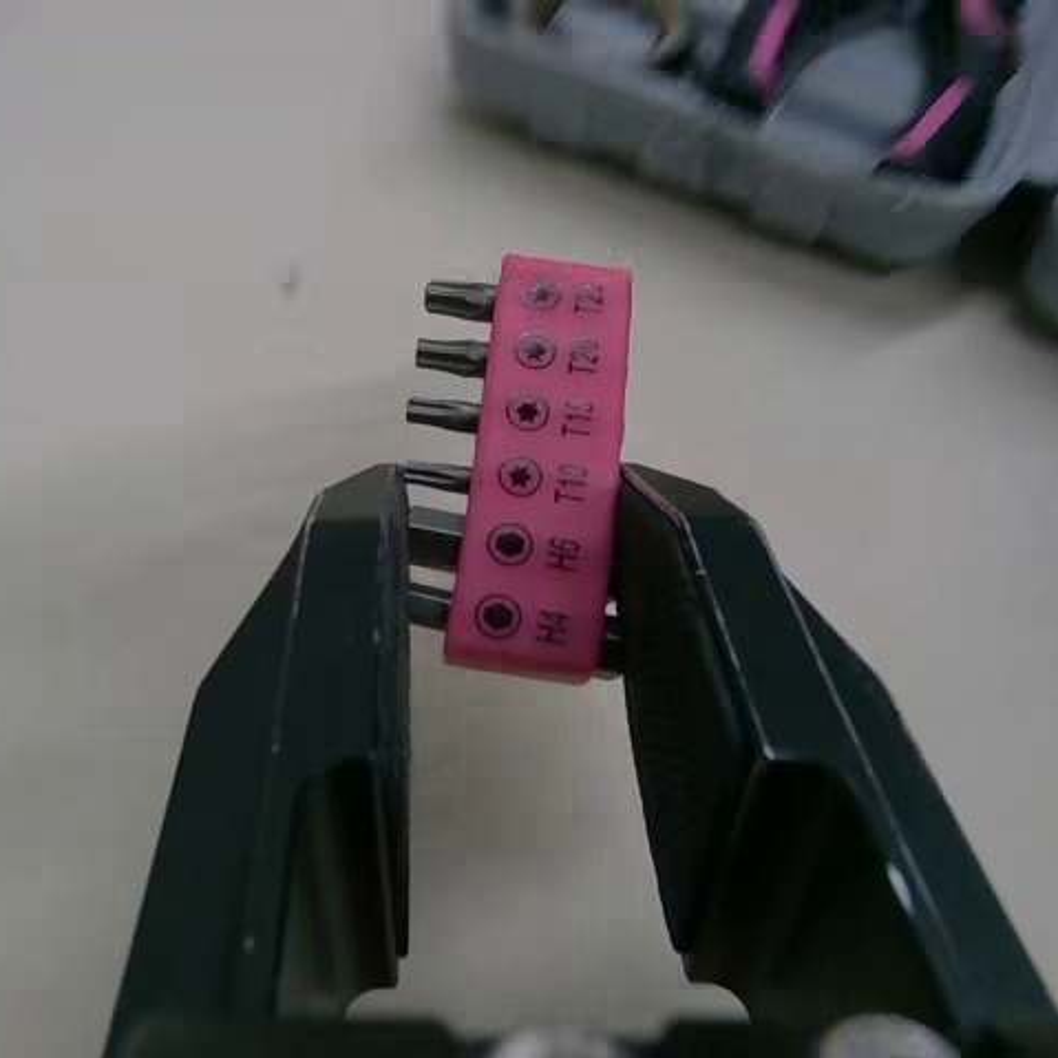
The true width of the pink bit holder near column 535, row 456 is 1.6 cm.
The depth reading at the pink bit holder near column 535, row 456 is 9.6 cm.
